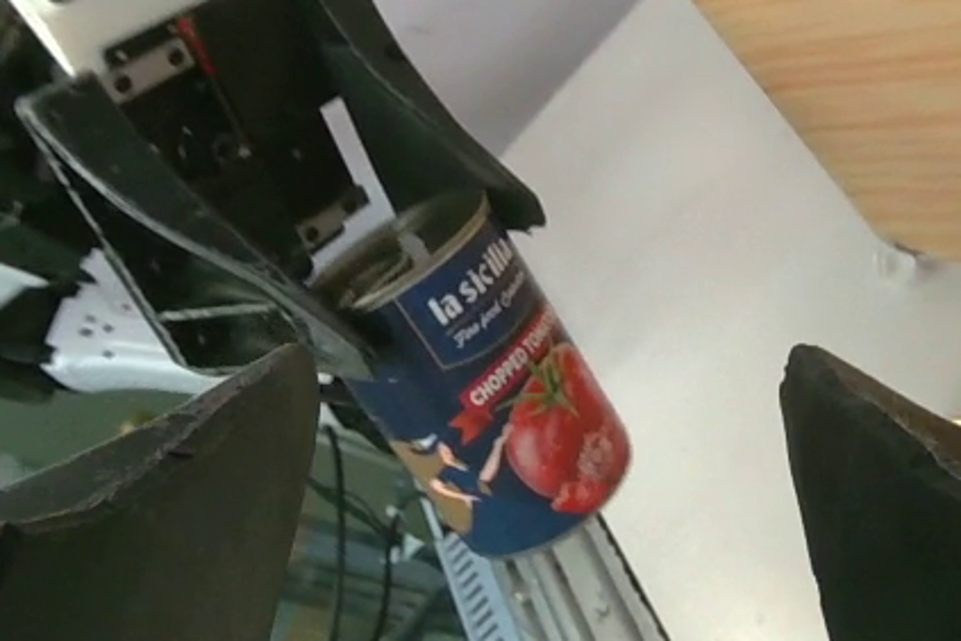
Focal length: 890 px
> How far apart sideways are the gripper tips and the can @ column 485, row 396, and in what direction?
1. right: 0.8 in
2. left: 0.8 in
2
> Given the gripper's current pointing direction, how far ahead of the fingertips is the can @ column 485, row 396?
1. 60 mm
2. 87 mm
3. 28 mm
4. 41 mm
1
